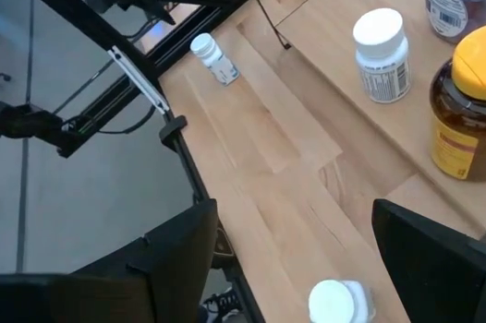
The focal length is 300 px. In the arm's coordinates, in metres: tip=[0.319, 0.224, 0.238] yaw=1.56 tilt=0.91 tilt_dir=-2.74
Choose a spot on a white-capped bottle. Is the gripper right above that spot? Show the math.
White-capped bottle: pixel (341, 301)
Going straight down, the gripper lands at: (393, 271)
Error right in the picture ≈ -0.035 m
Error up in the picture ≈ -0.029 m
Picture right, in the arm's axes = (cos(yaw), sin(yaw)) = (cos(1.56), sin(1.56)) = (0.011, 1.000)
Picture up, in the arm's axes = (-sin(yaw), cos(yaw)) = (-1.000, 0.011)
Move = error right × picture right + error up × picture up = -0.035 × (0.011, 1.000) + (-0.029) × (-1.000, 0.011) = (0.029, -0.035) m
New position = tip + move = (0.319, 0.224) + (0.029, -0.035) = (0.348, 0.189) m
Length of the move = √(0.029² + (-0.035)²) = 0.045 m
Lined up (within 0.02 m)? 0.045 ≥ 0.02, so no
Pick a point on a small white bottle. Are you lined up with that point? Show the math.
Small white bottle: pixel (378, 30)
Going straight down, the gripper lands at: (393, 271)
Error right in the picture ≈ 0.036 m (measured parallel to the ground, though from here the point appears left of the landing spot)
Error up in the picture ≈ 0.194 m
Picture right, in the arm's axes = (cos(yaw), sin(yaw)) = (cos(1.56), sin(1.56)) = (0.011, 1.000)
Picture up, in the arm's axes = (-sin(yaw), cos(yaw)) = (-1.000, 0.011)
Move = error right × picture right + error up × picture up = 0.036 × (0.011, 1.000) + 0.194 × (-1.000, 0.011) = (-0.194, 0.038) m
New position = tip + move = (0.319, 0.224) + (-0.194, 0.038) = (0.125, 0.262) m
Length of the move = √((-0.194)² + 0.038²) = 0.198 m
Lined up (within 0.02 m)? 0.198 ≥ 0.02, so no
